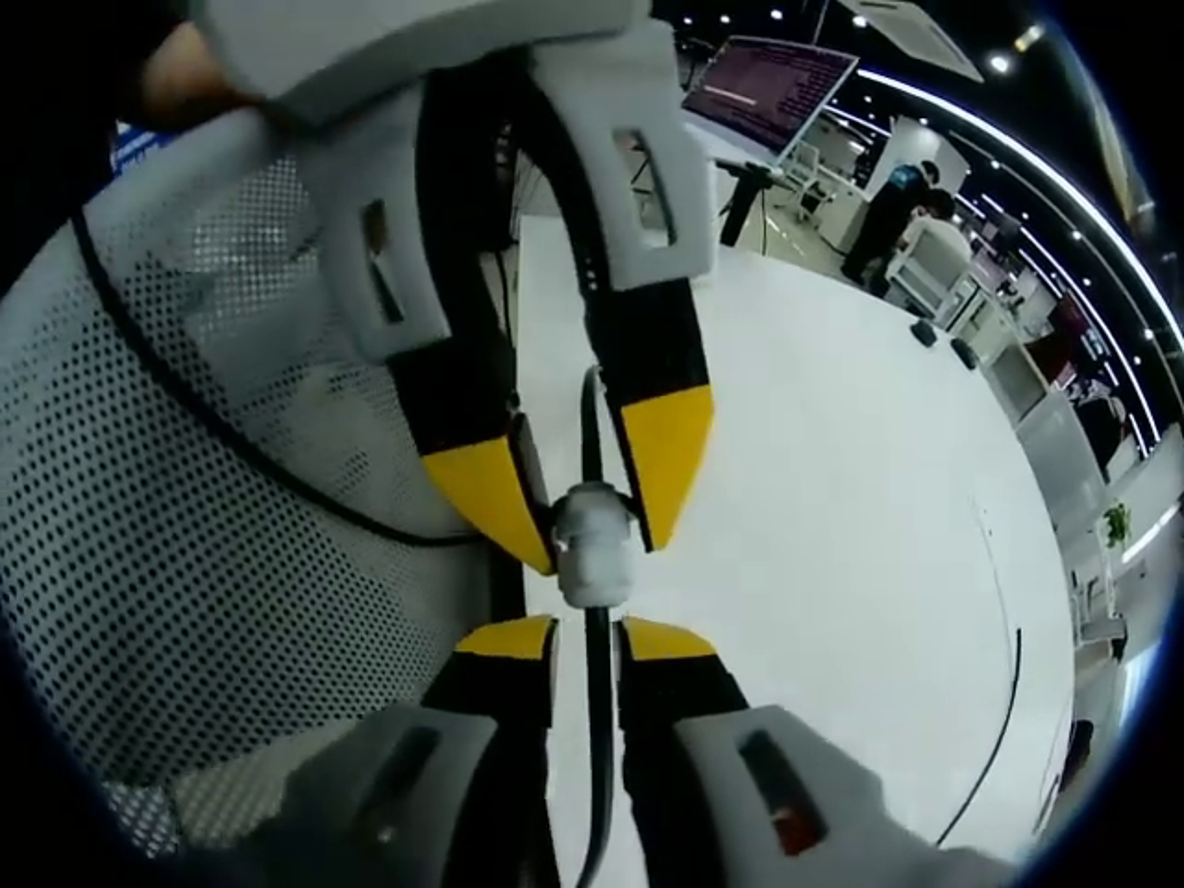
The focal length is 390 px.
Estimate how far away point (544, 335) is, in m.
0.313
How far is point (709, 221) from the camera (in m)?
0.063
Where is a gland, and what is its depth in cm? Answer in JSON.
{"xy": [592, 537], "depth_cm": 9.1}
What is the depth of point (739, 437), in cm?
29.4
